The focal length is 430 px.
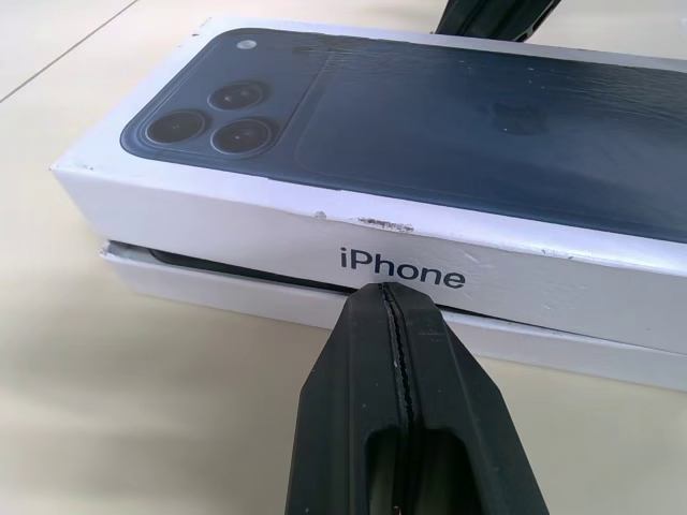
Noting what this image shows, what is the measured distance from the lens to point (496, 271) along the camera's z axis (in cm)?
9.0

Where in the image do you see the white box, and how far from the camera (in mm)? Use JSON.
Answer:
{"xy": [268, 303], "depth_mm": 121}

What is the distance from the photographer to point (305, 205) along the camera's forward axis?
91 mm

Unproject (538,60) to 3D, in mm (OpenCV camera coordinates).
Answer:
(62, -63, 133)

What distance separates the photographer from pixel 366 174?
96 millimetres

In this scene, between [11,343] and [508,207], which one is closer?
[508,207]

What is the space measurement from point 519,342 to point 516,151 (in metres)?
0.05

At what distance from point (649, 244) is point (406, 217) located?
1.90 inches

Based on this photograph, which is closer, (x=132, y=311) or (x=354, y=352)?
(x=354, y=352)

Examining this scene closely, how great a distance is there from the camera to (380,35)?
145mm

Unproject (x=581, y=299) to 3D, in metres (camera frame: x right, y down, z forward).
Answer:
(0.051, 0.009, 0.091)

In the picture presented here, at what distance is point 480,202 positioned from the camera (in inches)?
3.52

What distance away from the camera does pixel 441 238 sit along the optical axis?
0.09 m

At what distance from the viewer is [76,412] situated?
0.376 feet

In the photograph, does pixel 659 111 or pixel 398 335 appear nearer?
pixel 398 335

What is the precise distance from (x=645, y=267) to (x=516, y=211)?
2.6cm

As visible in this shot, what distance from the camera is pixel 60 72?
0.24 meters
